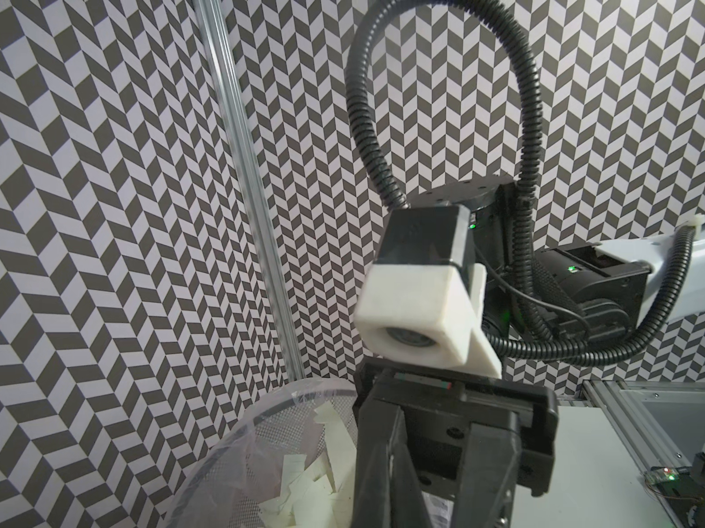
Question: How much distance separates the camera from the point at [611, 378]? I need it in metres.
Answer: Maybe 0.603m.

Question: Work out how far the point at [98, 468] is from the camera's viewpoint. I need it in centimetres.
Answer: The point at [98, 468] sits about 33.6cm away.

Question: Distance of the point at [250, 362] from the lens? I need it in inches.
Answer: I'd estimate 23.8in.

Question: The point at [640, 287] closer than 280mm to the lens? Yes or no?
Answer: yes

